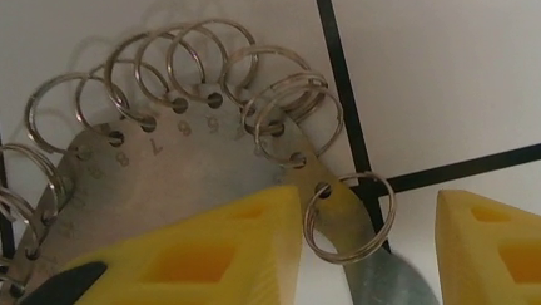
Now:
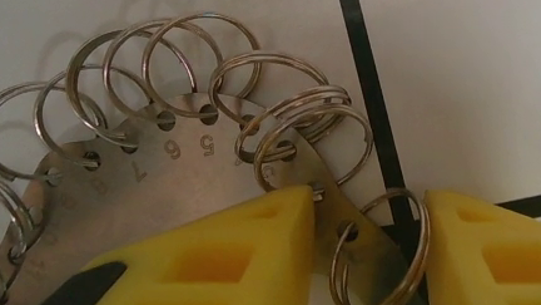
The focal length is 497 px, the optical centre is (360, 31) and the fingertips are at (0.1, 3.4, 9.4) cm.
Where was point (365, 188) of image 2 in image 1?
[337, 155]
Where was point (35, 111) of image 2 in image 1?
[75, 96]
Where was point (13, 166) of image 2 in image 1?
[52, 142]
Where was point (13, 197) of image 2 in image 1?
[50, 167]
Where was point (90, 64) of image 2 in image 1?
[123, 59]
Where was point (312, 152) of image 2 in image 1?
[296, 129]
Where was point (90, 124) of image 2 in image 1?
[120, 107]
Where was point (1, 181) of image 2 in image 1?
[42, 154]
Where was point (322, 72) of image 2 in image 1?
[305, 60]
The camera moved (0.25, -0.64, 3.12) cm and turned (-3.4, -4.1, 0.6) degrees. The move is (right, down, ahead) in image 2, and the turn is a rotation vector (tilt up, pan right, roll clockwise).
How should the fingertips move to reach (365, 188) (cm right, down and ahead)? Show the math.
In image 1: (337, 155)
Lens distortion: small
Without the rotation = (337, 155) rotated by (3.4, 4.1, -0.6) degrees = (374, 124)
Parallax in y = 124 - 188 = -64 px
Pixels from centre = 124 - 31 = 93 px
Depth = (focal length * move down - pixels from centre * move ahead) / parallax = (497 * (-0.64) - 93 * 3.12) / (-64) = (-318.08 - 290.16) / (-64) = -608.24 / (-64) = 9.5 cm
Right of the camera = (x - centre x) * depth / focal length = (365 - 360) * 9.5 / 497 = 0.1 cm
Down from the camera = (y - centre y) * depth / focal length = (188 - 31) * 9.5 / 497 = 3.0 cm
From the fingertips = (right, down, depth) - fingertips = (0.1, 3.0, 9.5) - (0.1, 3.4, 9.4) = (0.0, -0.4, 0.1) cm
Would closing now pinch that exact spot? yes
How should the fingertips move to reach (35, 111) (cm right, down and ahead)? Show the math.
In image 1: (75, 96)
Lens distortion: small
Without the rotation = (75, 96) rotated by (3.4, 4.1, -0.6) degrees = (122, 67)
Parallax in x = 122 - 35 = 87 px
Pixels from centre = 122 - 360 = -238 px
Depth = (focal length * move right - pixels from centre * move ahead) / parallax = (497 * 0.25 - (-238) * 3.12) / 87 = (124.25 - (-742.56)) / 87 = 866.81 / 87 = 10.0 cm
Right of the camera = (x - centre x) * depth / focal length = (35 - 360) * 10.0 / 497 = -6.5 cm
Down from the camera = (y - centre y) * depth / focal length = (111 - 31) * 10.0 / 497 = 1.6 cm
From the fingertips = (right, down, depth) - fingertips = (-6.5, 1.6, 10.0) - (0.1, 3.4, 9.4) = (-6.6, -1.8, 0.6) cm
Would closing now pinch that exact spot? no
